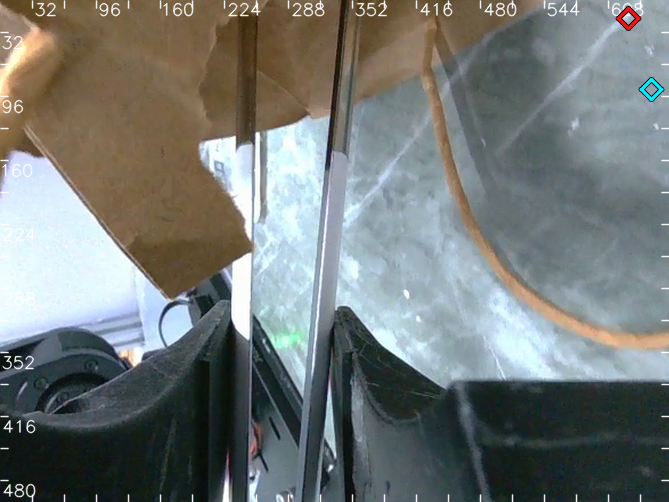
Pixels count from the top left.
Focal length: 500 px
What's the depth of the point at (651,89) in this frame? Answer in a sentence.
The point at (651,89) is at a depth of 11.8 centimeters.

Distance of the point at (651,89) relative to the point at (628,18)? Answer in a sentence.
The point at (628,18) and the point at (651,89) sit about 1.8 centimeters from each other.

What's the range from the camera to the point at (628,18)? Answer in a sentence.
The distance between the lens and the point at (628,18) is 12.0 centimeters.

